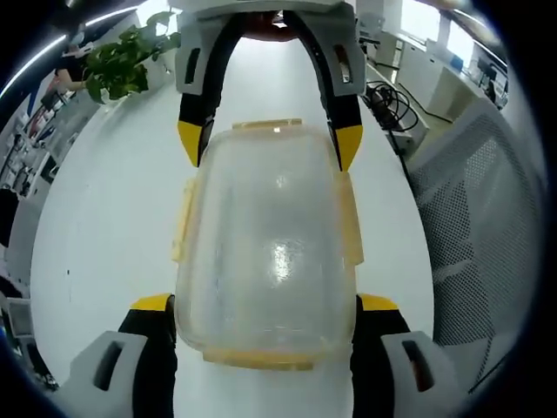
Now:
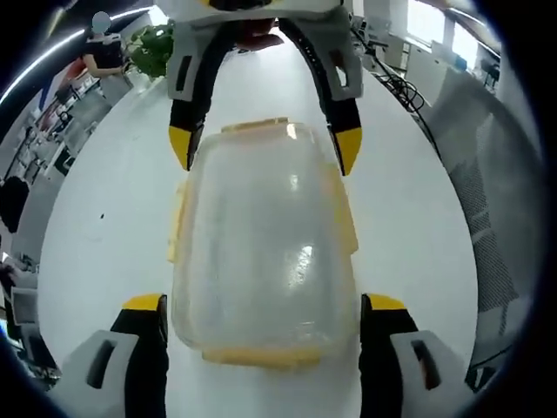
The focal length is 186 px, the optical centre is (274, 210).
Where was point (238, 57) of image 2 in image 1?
hidden
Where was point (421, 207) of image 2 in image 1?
hidden
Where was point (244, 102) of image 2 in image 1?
[180, 148]
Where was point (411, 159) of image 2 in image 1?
[373, 246]
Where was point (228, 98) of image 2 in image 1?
[167, 140]
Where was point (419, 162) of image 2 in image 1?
[385, 248]
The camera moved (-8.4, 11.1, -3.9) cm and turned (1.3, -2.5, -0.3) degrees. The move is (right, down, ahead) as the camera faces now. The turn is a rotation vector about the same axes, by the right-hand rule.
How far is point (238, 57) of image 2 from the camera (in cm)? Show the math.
Match in image 1: hidden, so can't triangulate
Depth ≈ 49.6 cm
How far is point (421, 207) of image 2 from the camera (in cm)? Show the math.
Match in image 1: hidden, so can't triangulate
Depth ≈ 16.8 cm
